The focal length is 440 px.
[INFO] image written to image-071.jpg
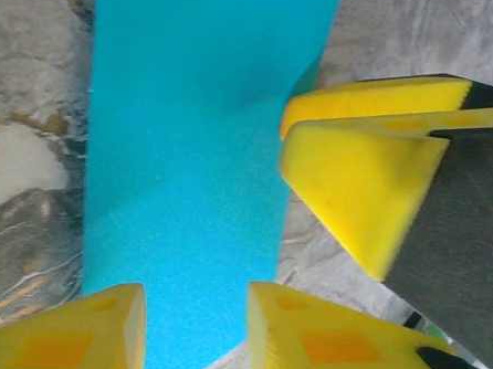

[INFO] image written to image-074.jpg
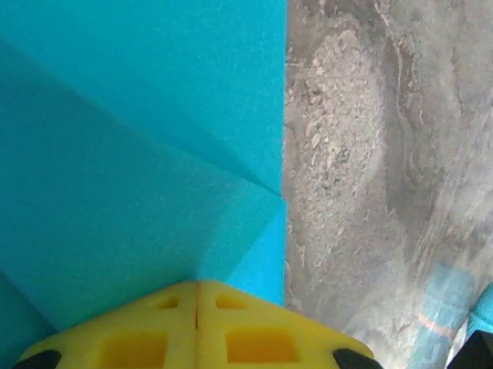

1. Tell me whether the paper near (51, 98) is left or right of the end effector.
left
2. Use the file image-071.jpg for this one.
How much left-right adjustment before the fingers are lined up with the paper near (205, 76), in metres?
right 0.003 m
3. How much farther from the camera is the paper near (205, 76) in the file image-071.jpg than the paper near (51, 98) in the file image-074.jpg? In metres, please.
0.058 m
